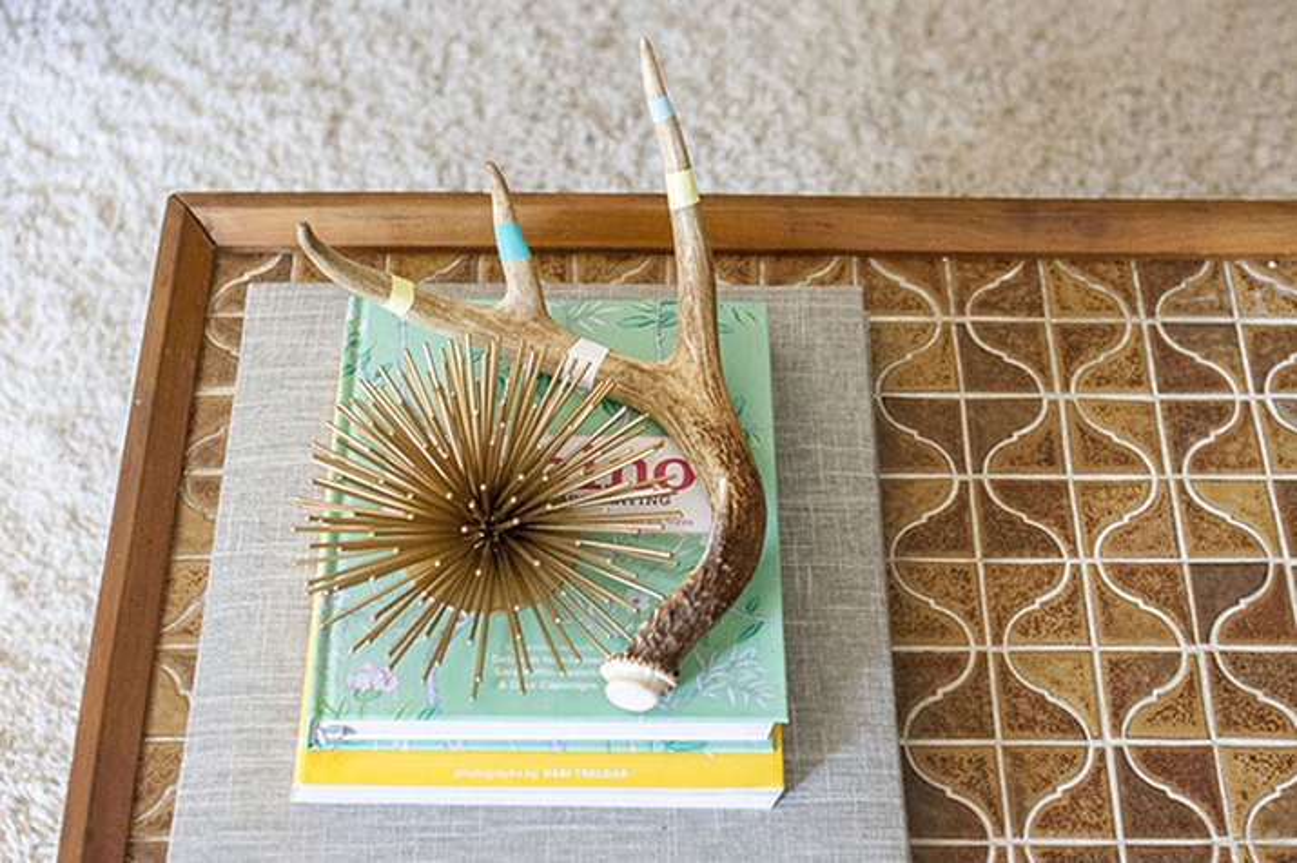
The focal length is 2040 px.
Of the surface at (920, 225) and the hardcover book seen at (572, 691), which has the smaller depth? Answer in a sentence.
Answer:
The hardcover book seen at (572, 691) is nearer the lens.
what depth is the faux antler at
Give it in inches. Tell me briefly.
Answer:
Somewhere near 36.4in.
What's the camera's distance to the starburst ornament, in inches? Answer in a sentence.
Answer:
The starburst ornament sits about 33.2in away.
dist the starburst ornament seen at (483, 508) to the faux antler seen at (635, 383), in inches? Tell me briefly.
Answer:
Close to 4.5in.
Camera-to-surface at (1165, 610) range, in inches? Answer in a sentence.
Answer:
That's 37.8in.
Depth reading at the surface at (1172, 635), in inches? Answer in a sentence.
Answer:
The depth is 37.6in.
